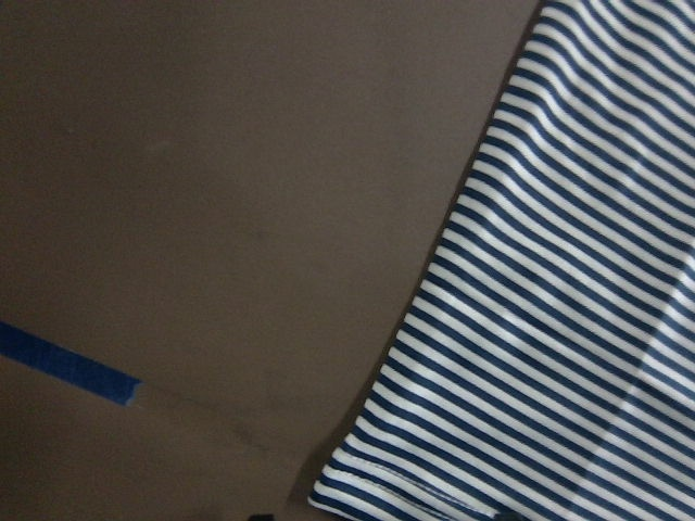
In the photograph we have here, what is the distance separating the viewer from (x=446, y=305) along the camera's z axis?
0.569 ft

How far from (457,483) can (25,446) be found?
146mm

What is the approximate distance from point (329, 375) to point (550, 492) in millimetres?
90

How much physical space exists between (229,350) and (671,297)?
158 millimetres

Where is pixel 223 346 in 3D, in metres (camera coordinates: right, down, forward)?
(-0.042, 0.028, 0.170)

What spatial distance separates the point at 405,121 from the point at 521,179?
45 mm

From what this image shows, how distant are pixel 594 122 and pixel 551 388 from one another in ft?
0.311

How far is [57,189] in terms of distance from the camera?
6.41 inches

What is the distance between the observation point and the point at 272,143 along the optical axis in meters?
0.168

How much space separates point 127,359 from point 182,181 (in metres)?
0.062

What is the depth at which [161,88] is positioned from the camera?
0.164m

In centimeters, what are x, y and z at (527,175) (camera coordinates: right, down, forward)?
(6.2, -3.1, 17.5)

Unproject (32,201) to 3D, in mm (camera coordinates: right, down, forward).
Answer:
(-102, -20, 162)

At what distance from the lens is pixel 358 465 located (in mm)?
174

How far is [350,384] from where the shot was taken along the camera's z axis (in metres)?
0.174

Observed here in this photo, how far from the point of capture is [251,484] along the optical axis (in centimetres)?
17.3

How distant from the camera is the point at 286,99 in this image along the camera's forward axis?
0.549 ft

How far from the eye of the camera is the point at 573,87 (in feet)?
0.573
